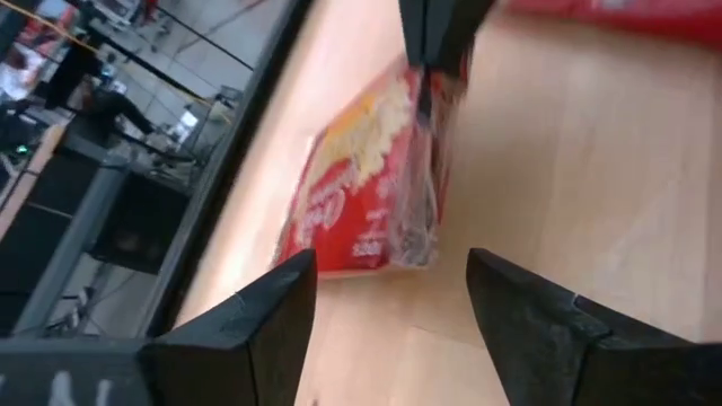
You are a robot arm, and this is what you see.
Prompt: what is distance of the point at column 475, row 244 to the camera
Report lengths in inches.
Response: I'd estimate 6.0 in.

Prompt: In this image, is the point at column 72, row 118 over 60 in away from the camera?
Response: yes

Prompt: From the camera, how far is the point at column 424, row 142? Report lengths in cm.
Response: I'd say 10.0 cm.

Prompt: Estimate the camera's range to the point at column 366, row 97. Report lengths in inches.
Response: That's 6.0 in.

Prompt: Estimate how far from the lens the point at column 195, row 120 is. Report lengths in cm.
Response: Around 284.4 cm.

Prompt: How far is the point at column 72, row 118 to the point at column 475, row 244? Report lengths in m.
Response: It comes to 2.996 m.

